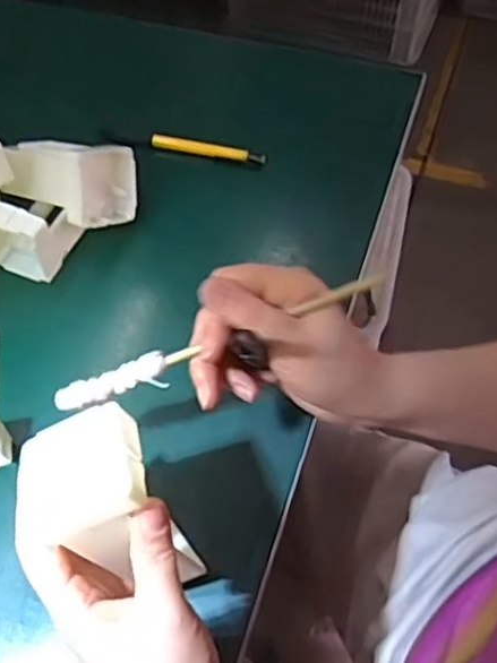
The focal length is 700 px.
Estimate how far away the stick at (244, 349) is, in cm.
36.8
